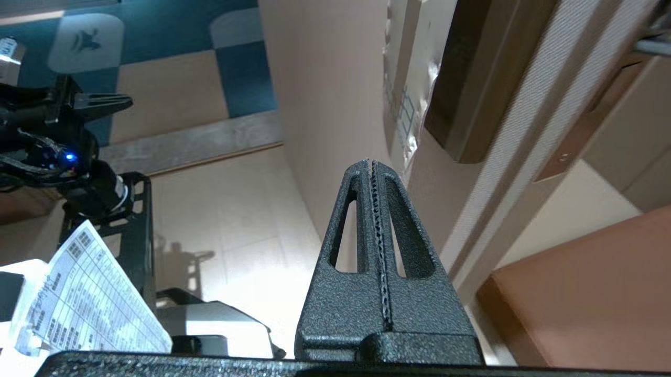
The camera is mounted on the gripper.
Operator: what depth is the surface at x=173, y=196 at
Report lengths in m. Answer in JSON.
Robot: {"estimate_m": 1.341}
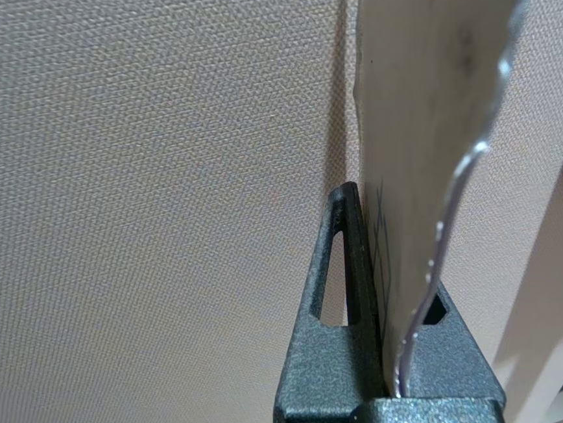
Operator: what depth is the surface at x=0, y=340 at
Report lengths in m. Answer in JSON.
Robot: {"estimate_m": 0.160}
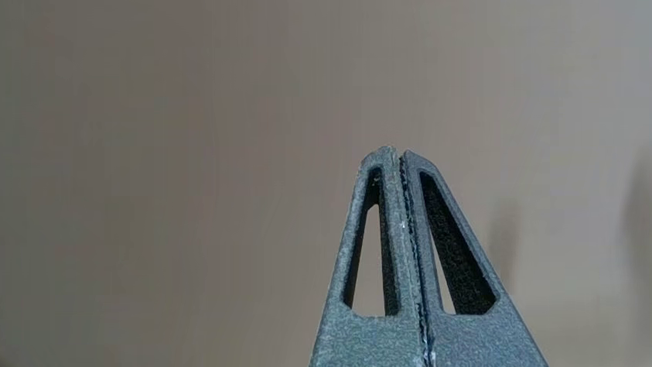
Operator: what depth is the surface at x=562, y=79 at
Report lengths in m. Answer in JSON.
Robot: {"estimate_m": 0.370}
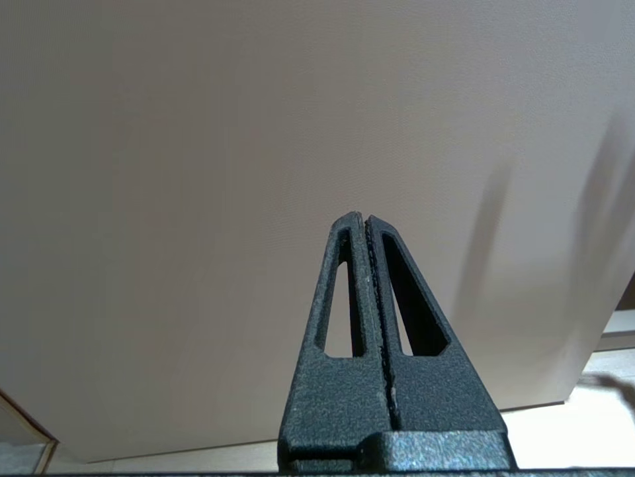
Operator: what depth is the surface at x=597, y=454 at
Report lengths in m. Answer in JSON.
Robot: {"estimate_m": 0.717}
